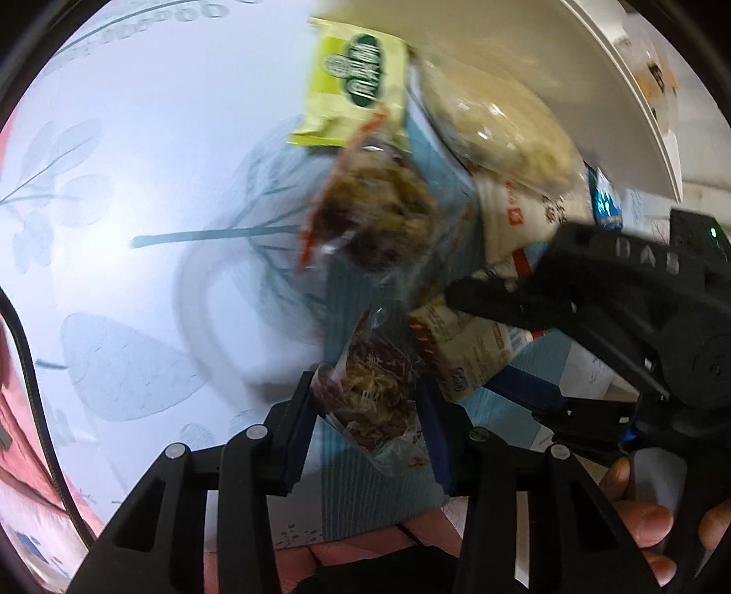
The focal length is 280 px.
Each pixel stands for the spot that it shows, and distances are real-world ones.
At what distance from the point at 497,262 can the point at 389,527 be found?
0.772 ft

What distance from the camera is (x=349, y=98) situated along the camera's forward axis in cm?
8.2

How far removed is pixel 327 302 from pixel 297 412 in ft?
0.162

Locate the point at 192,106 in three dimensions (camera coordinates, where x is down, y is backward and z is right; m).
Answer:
(-0.081, -0.074, -0.068)

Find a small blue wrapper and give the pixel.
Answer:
(605,205)

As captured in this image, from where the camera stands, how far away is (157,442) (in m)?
0.106

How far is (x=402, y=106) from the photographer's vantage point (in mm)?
89

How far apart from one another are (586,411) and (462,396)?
0.241 feet

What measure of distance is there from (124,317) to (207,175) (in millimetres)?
69

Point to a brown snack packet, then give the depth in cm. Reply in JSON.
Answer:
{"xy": [378, 214], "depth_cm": 7.8}

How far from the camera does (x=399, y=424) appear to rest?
11.5 cm

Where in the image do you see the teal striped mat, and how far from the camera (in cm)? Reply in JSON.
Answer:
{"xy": [346, 493], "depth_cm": 16.2}

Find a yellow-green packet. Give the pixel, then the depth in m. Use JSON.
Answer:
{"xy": [357, 92], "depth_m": 0.082}

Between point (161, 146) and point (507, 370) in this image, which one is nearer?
point (161, 146)

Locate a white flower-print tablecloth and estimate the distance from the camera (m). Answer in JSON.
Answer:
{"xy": [136, 182], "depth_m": 0.075}

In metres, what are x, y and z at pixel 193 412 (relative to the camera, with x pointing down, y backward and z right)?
(0.049, -0.110, -0.081)

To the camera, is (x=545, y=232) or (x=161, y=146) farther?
(x=545, y=232)

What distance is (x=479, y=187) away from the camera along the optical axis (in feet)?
0.406

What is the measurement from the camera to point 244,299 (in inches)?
4.18

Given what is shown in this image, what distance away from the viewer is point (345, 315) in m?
0.124

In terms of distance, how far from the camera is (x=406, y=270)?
124 mm

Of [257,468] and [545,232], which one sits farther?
[545,232]
